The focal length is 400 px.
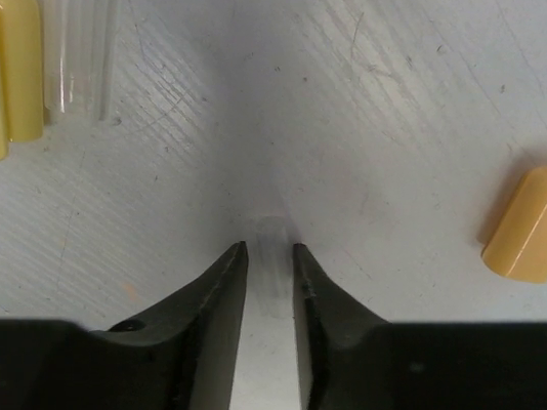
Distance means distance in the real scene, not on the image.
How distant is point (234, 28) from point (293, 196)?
56 mm

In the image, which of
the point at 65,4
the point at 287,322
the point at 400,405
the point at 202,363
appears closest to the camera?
the point at 400,405

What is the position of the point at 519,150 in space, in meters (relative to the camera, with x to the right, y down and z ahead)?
(0.082, -0.018, 0.131)

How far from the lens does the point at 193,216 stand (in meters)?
0.141

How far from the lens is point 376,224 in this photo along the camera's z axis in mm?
144

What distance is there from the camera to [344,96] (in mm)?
121

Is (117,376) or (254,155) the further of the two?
(254,155)

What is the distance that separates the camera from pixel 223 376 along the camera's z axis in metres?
0.101

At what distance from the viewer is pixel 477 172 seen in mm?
134

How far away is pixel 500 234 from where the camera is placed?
0.447 feet

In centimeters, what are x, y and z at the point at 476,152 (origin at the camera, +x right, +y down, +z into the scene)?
(6.8, -1.8, 13.1)

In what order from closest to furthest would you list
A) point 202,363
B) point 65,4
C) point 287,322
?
point 202,363 < point 65,4 < point 287,322

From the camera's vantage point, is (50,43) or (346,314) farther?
(50,43)

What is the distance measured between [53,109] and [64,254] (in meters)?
0.055

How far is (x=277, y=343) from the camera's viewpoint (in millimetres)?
174

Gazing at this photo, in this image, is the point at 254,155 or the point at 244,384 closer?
the point at 254,155

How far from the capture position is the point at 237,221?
0.142 m

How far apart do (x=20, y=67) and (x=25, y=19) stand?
1.2 centimetres

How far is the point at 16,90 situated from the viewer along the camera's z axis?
0.106 m

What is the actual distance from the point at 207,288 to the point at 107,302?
82 mm

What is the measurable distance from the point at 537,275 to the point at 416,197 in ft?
0.165

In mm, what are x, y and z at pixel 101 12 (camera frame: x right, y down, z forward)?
(-46, -52, 109)
